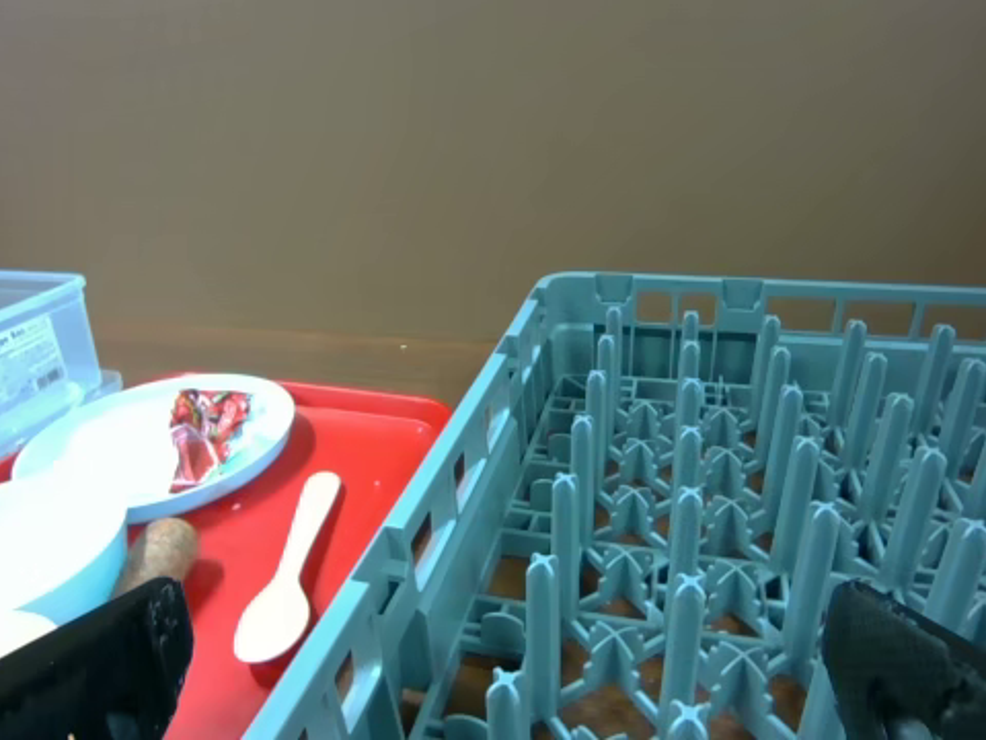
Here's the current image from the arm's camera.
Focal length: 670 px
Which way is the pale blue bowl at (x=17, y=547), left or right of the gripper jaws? left
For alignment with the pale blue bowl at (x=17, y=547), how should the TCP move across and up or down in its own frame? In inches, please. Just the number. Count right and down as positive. -10.9, 6.9
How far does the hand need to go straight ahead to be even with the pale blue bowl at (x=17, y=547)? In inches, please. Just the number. 8.8
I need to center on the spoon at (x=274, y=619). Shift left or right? left
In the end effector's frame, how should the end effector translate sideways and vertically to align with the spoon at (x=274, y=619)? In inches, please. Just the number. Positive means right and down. -4.6, 7.0
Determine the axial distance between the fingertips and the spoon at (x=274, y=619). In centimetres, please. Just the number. 17.3
